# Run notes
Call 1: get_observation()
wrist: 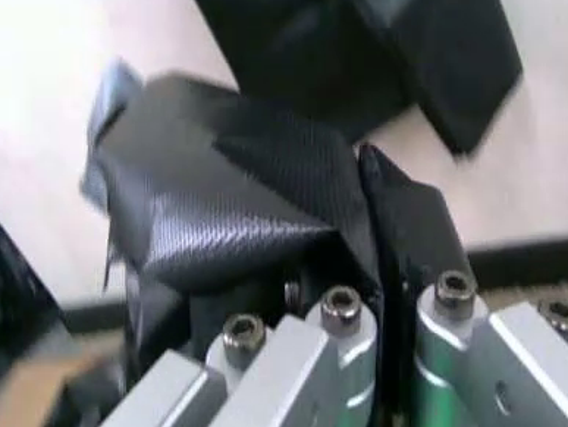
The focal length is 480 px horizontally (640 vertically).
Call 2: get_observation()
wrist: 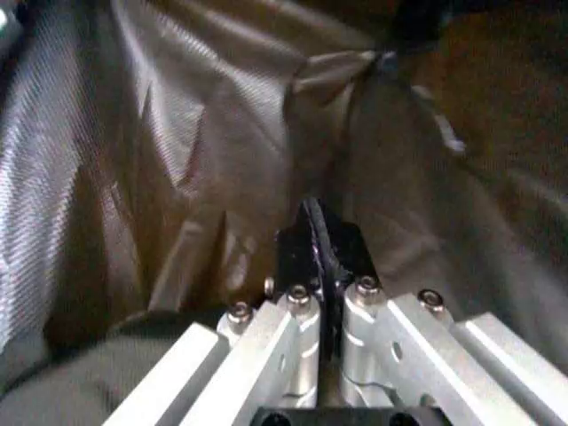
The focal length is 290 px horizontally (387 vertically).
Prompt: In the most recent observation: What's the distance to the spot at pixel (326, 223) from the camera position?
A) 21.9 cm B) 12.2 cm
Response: B

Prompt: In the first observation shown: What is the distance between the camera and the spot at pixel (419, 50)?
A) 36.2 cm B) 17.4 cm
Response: A

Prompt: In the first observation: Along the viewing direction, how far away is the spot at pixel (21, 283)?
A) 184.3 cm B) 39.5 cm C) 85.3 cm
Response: C

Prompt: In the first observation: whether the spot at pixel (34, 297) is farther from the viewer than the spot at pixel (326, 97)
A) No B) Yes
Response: B

